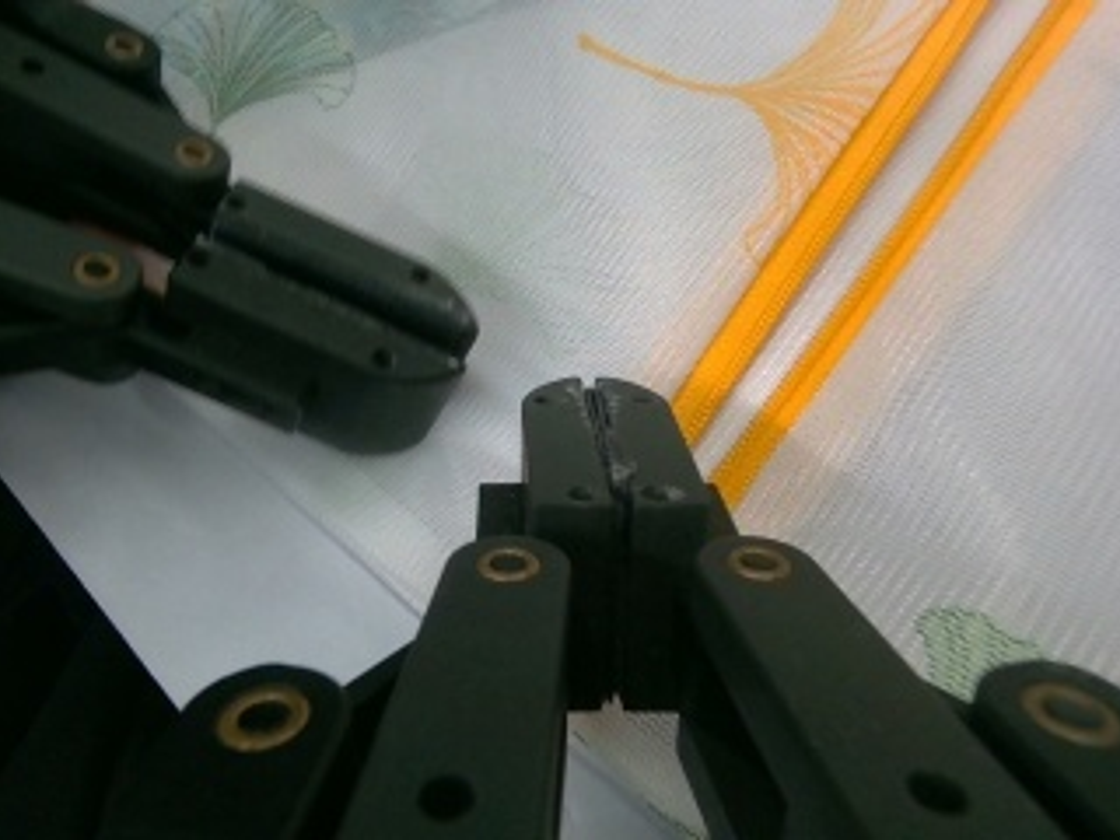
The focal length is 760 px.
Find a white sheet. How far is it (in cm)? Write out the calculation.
Location: (208, 540)
Edge pixels: (106, 612), (250, 465)
Size in the image = √((250 − 106)² + (612 − 465)²) = 206 px
True size ≈ 3.6 cm
Distance = focal length × true size ÷ size in the image = 760 × 3.6 ÷ 206 = 13.3 cm
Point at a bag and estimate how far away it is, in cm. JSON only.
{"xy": [1030, 351], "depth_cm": 10.0}
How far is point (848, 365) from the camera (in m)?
0.107
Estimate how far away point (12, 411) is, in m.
0.158
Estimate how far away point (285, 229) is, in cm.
10.4
